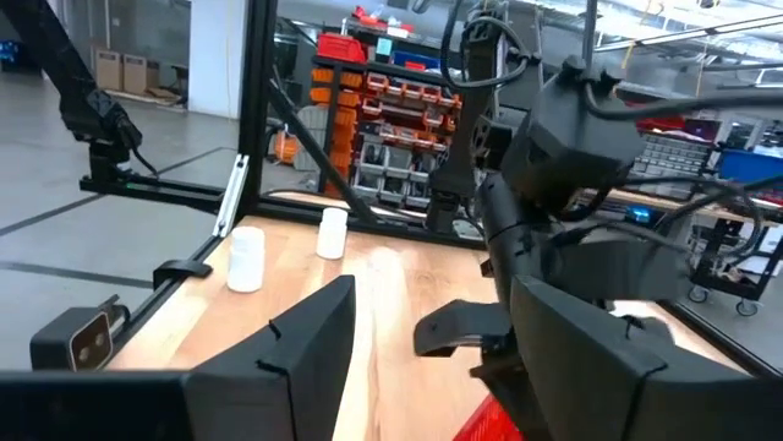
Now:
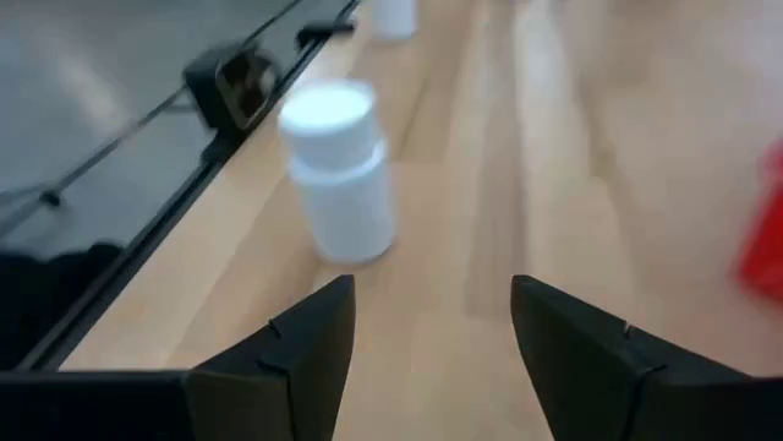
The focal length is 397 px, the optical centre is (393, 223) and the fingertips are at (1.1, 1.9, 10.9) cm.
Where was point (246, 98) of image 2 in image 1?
[93, 353]
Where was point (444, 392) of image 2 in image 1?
out of view
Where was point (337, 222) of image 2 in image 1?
out of view
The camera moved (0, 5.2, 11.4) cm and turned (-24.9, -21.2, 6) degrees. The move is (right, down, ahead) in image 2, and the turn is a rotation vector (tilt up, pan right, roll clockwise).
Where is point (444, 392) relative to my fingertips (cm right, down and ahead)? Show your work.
Match in image 1: out of view, so can't triangulate
Estimated depth ≈ 13.7 cm
Right of the camera = (x - centre x) × depth / focal length = (444 - 393) × 13.7 / 397 = 1.8 cm
Down from the camera = (y - centre y) × depth / focal length = (392 - 223) × 13.7 / 397 = 5.8 cm
Offset = (right, down, depth) - fingertips = (1.8, 5.8, 13.7) - (1.1, 1.9, 10.9) = (0.7, 3.9, 2.8) cm
Would the fingertips close on that exact spot? no
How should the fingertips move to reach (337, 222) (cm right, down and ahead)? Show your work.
Match in image 1: out of view, so can't triangulate
Estimated depth ≈ 16.6 cm
Right of the camera = (x - centre x) × depth / focal length = (337 - 393) × 16.6 / 397 = -2.3 cm
Down from the camera = (y - centre y) × depth / focal length = (222 - 223) × 16.6 / 397 = 0.0 cm
Offset = (right, down, depth) - fingertips = (-2.3, 0.0, 16.6) - (1.1, 1.9, 10.9) = (-3.4, -1.9, 5.7) cm
Would the fingertips close on that exact spot? no
